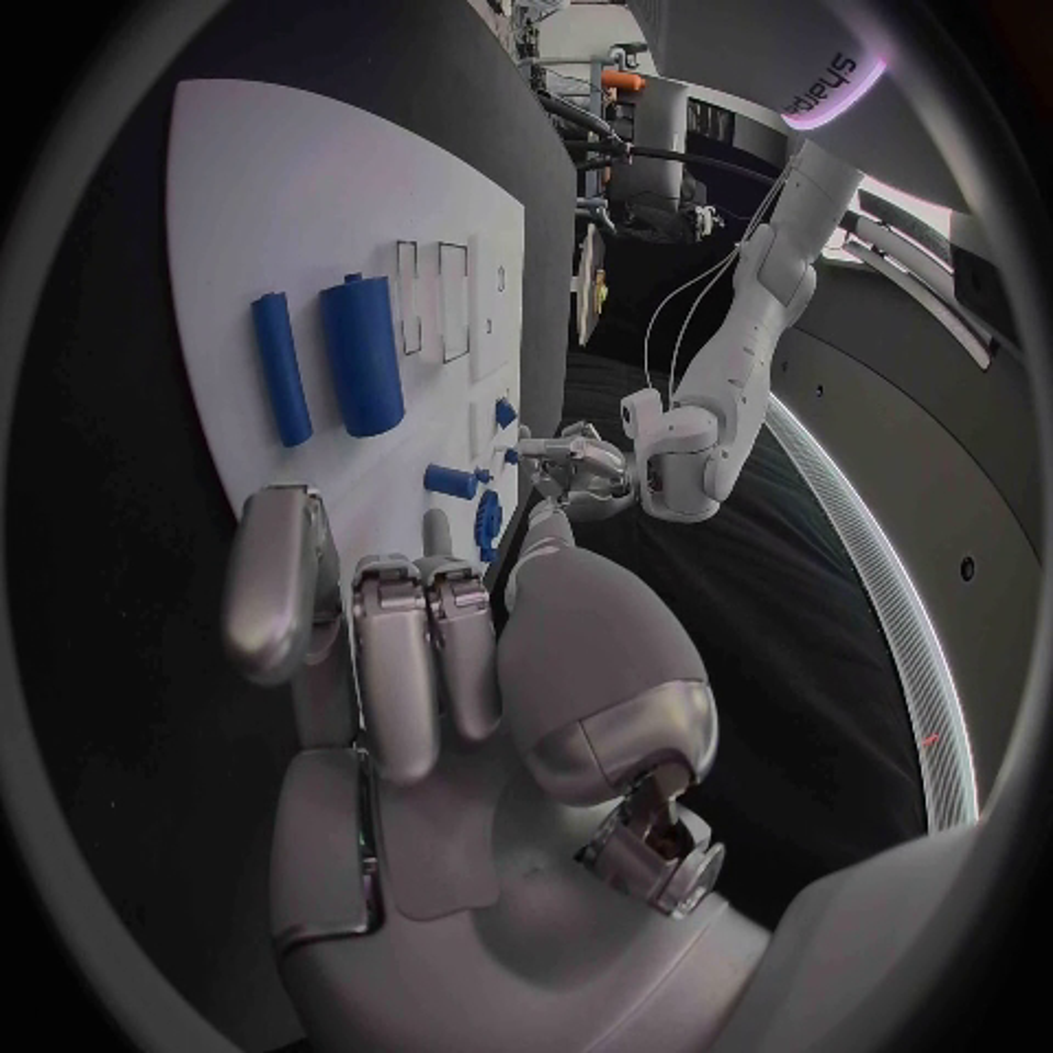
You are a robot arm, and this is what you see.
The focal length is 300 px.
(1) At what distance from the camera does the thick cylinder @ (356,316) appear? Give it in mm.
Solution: 101
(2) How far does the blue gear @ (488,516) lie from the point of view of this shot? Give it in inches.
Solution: 14.0
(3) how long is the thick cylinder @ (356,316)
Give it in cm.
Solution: 6.0
